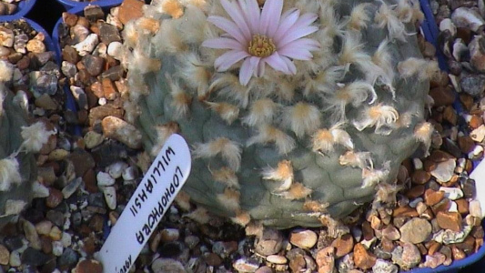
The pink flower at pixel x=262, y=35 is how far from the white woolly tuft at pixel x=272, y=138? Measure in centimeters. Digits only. 2.2
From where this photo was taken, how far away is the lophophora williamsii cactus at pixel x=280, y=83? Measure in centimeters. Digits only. 26.7
